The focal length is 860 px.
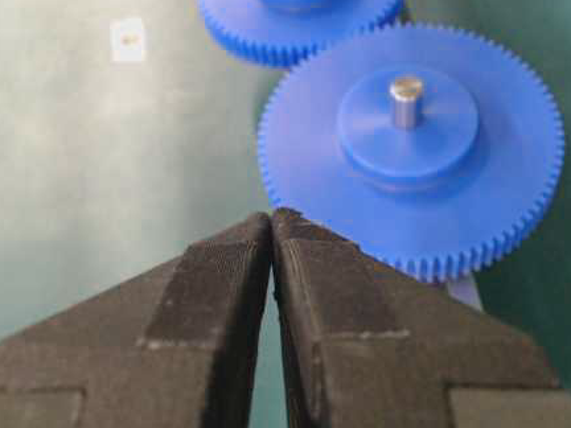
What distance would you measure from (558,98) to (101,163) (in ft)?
0.722

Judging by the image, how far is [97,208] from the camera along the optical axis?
401mm

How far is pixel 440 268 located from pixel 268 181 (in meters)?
0.075

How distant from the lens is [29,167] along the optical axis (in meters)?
0.419

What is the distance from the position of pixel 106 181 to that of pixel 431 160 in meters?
0.165

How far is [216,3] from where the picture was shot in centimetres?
39.0

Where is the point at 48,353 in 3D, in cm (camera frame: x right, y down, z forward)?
(-2.2, 1.3, 8.1)

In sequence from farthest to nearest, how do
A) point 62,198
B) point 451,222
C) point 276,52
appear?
point 62,198 > point 276,52 > point 451,222

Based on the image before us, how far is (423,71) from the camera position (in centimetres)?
34.4

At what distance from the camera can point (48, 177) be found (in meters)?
0.414

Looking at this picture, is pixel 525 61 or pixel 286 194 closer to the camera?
pixel 286 194

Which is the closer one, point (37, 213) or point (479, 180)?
point (479, 180)

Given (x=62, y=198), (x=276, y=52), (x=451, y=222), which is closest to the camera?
(x=451, y=222)

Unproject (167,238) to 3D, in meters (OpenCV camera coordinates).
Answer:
(-0.053, 0.011, 0.387)

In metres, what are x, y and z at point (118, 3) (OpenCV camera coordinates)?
(-0.093, -0.117, 0.476)

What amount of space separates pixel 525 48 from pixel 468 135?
4.81 inches

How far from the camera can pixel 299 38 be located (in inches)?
14.74

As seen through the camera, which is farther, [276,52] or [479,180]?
[276,52]

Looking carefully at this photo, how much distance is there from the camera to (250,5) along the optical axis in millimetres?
387

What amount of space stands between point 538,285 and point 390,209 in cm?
7.8

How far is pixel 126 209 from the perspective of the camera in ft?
1.308

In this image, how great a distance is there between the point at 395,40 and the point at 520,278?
0.113 m

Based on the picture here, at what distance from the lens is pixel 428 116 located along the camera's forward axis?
331 mm
